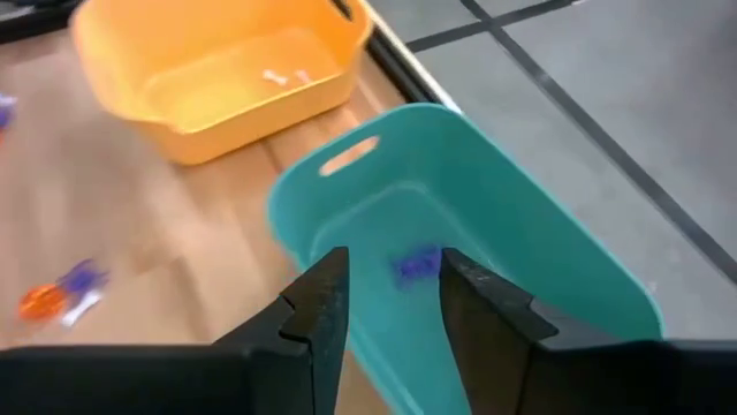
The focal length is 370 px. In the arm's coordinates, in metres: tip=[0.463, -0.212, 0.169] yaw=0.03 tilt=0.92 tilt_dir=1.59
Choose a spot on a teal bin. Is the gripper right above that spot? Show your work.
Teal bin: at (433, 190)
Going straight down, the gripper lands at: (375, 361)
Gap right in the picture ≈ 0.047 m
Gap up in the picture ≈ 0.129 m
Picture right, in the arm's axes = (cos(yaw), sin(yaw)) = (cos(0.03), sin(0.03)) = (1.000, 0.030)
Picture up, in the arm's axes = (-sin(yaw), cos(yaw)) = (-0.030, 1.000)
Move = gap right · picture right + gap up · picture up = 0.047 · (1.000, 0.030) + 0.129 · (-0.030, 1.000) = (0.043, 0.130) m
New position = tip + move = (0.463, -0.212) + (0.043, 0.130) = (0.506, -0.082) m
Distance to move = √(0.043² + 0.130²) = 0.137 m
Lined up (within 0.02 m)? 0.137 ≥ 0.02, so no
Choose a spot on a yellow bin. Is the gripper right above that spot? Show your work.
Yellow bin: at (213, 70)
Going straight down, the gripper lands at: (375, 361)
Gap right in the picture ≈ -0.154 m
Gap up in the picture ≈ 0.256 m
Picture right, in the arm's axes = (cos(yaw), sin(yaw)) = (cos(0.03), sin(0.03)) = (1.000, 0.030)
Picture up, in the arm's axes = (-sin(yaw), cos(yaw)) = (-0.030, 1.000)
Move = gap right · picture right + gap up · picture up = -0.154 · (1.000, 0.030) + 0.256 · (-0.030, 1.000) = (-0.162, 0.251) m
New position = tip + move = (0.463, -0.212) + (-0.162, 0.251) = (0.301, 0.039) m
Distance to move = √((-0.162)² + 0.251²) = 0.299 m
Lined up (within 0.02 m)? 0.299 ≥ 0.02, so no
